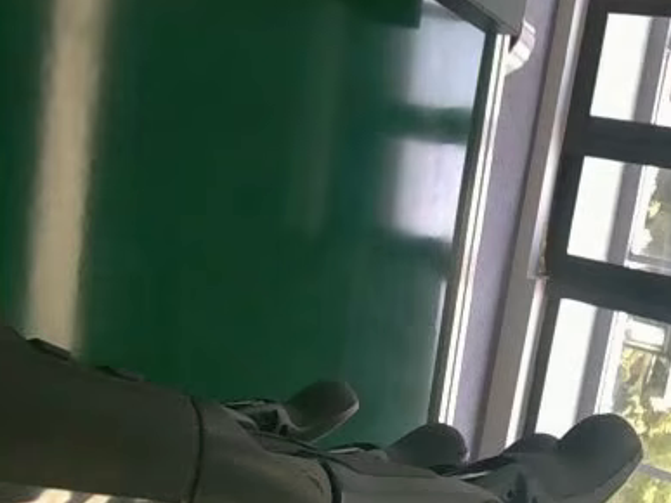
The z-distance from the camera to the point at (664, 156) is two hundred fifty-eight centimetres.
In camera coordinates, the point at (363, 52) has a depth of fifty-five centimetres.
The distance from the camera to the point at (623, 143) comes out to two hundred sixty-six centimetres.
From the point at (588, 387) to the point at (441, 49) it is two hundred forty-five centimetres.
